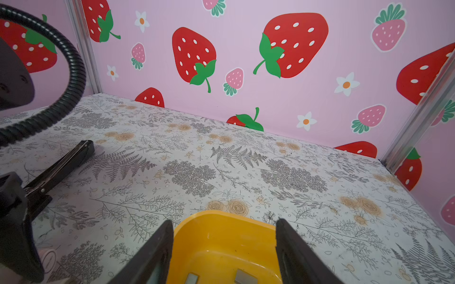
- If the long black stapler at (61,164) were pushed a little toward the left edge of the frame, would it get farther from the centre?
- yes
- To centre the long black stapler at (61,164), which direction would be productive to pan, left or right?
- left
